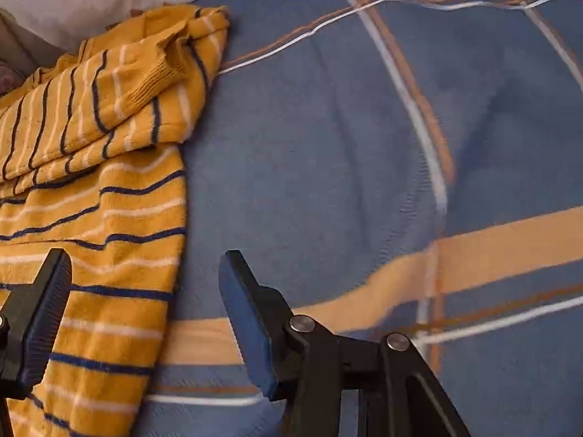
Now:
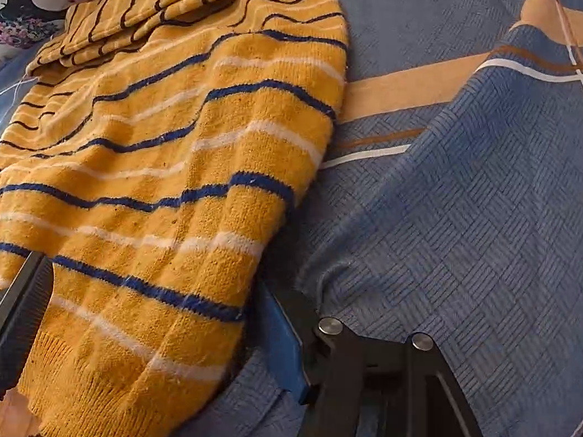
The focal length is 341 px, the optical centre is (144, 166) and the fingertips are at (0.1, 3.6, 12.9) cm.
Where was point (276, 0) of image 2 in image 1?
[128, 192]
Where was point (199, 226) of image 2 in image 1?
out of view
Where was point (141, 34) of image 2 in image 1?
[21, 190]
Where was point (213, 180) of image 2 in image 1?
[60, 415]
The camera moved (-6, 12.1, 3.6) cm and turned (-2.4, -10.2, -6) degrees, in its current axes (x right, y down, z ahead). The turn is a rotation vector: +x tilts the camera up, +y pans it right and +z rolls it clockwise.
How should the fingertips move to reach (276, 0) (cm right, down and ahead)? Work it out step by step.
Match in image 1: (128, 192)
Lens distortion: too large to triangulate
Depth by eye ≈ 19.8 cm
Right of the camera ≈ 9.0 cm
Down from the camera ≈ -11.2 cm
From the fingertips = (right, down, depth) − fingertips = (9.0, -11.2, 19.8) − (0.1, 3.6, 12.9) = (8.9, -14.8, 6.9) cm
Between the fingers? no
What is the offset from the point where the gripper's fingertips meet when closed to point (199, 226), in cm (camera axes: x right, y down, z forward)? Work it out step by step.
Match in image 1: out of view, so can't triangulate
Depth by eye ≈ 12.1 cm
Right of the camera = (x − centre x) × depth / focal length = (199 − 144) × 12.1 / 341 = 2.0 cm
Down from the camera = (y − centre y) × depth / focal length = (226 − 166) × 12.1 / 341 = 2.1 cm
From the fingertips = (right, down, depth) − fingertips = (2.0, 2.1, 12.1) − (0.1, 3.6, 12.9) = (1.9, -1.5, -0.8) cm
Between the fingers? maybe
